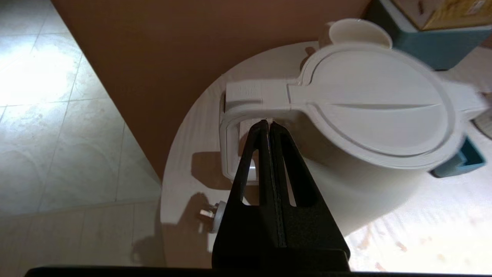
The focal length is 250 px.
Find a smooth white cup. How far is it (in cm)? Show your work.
Pixel: (349, 30)
Edge pixels: (321, 33), (387, 33)
Size in pixels = 387 - 321 = 66 px
Real size: about 10.3 cm
Depth = focal length * real size / size in pixels = 250 * 10.3 / 66 = 39.0 cm
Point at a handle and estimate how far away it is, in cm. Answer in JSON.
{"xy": [255, 98], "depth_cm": 17.8}
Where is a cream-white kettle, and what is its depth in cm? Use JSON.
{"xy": [373, 115], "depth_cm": 17.6}
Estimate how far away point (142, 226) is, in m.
1.070
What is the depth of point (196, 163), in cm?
36.6
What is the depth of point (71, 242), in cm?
102.6
